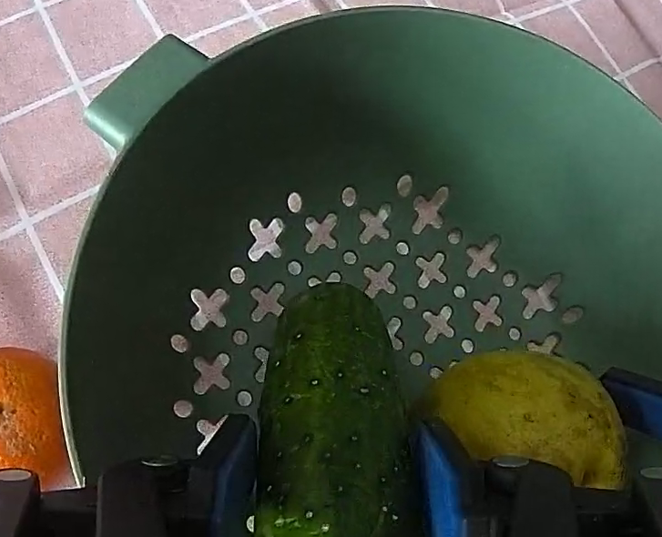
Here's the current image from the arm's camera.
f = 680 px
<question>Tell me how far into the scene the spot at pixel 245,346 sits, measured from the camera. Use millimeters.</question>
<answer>About 223 millimeters.</answer>
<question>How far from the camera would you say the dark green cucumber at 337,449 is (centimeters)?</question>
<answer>The dark green cucumber at 337,449 sits about 13.7 centimeters away.</answer>
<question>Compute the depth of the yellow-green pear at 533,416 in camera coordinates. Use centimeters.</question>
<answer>Estimated at 16.9 centimeters.</answer>
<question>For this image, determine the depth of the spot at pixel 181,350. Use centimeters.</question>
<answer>The camera is 20.7 centimeters from the spot at pixel 181,350.</answer>
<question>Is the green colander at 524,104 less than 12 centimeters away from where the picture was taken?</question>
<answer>no</answer>
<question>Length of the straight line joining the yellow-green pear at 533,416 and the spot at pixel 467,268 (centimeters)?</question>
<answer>The distance is about 9.1 centimeters.</answer>
